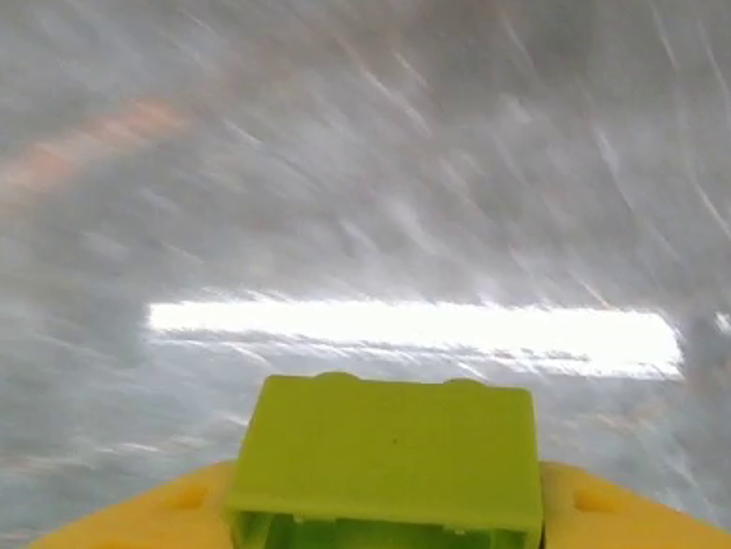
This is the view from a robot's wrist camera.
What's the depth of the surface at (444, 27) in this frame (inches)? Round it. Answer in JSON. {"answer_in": 6}
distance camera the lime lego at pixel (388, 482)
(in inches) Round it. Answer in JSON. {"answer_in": 3}
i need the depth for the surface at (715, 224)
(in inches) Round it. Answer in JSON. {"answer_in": 6}
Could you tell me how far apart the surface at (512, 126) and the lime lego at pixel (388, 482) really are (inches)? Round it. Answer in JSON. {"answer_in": 4}
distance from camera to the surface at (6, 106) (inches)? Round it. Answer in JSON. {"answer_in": 7}
